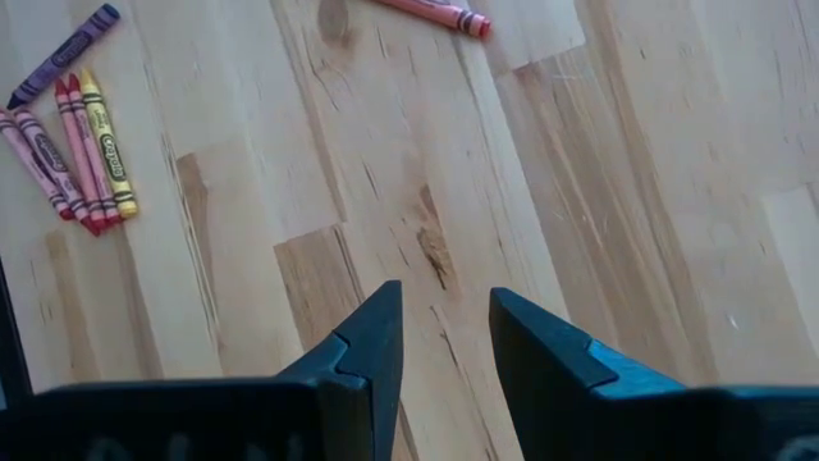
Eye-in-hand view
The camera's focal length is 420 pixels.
**From the camera's view, is it untrue that the red crayon at (462, 19) is not to the left of the yellow crayon at (92, 96)?
[a] no
[b] yes**
[a]

**If someone pokes the right side of the yellow crayon at (92, 96) from the camera's perspective, does it slide farther or closer with respect to the red crayon at (462, 19)?
[a] closer
[b] farther**
[b]

